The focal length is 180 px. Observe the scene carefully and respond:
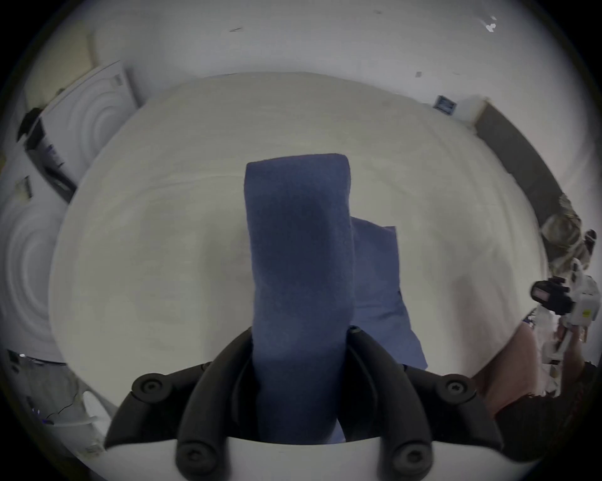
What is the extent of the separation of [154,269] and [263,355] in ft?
0.679

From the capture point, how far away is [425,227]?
0.254 m

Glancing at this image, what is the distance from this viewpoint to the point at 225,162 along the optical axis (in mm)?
264

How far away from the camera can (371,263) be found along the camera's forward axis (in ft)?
0.676

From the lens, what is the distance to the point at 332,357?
0.077 m

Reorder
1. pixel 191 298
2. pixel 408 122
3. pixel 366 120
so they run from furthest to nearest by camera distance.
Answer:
pixel 408 122 > pixel 366 120 > pixel 191 298

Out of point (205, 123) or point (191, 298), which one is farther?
point (205, 123)

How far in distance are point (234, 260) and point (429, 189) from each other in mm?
378

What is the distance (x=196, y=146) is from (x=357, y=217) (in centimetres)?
32.0

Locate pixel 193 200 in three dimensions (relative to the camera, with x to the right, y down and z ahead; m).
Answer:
(-0.159, -0.059, 0.231)

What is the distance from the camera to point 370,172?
0.286m

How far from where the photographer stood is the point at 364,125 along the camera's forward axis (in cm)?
36.9

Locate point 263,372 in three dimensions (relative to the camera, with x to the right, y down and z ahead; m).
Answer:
(-0.019, 0.066, 0.071)

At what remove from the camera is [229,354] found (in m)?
0.068

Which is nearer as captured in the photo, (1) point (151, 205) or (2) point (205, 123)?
(1) point (151, 205)

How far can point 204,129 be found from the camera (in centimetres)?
30.4

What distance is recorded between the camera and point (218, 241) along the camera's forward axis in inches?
8.24

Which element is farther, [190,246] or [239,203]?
[239,203]

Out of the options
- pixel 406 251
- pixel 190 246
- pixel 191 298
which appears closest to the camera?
pixel 191 298

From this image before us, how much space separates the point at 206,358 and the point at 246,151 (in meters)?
0.314

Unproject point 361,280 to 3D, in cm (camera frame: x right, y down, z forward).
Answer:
(7.0, 4.6, 19.7)

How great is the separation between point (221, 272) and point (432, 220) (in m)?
0.342

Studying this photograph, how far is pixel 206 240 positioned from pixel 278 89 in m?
0.535
